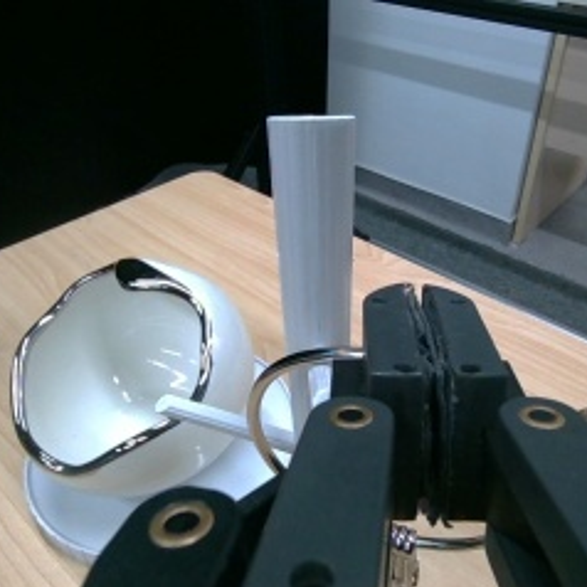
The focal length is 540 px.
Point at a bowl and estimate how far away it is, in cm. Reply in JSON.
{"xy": [136, 339], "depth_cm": 35.1}
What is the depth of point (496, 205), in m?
1.635
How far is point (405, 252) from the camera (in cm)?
160.7
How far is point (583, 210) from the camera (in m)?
1.837
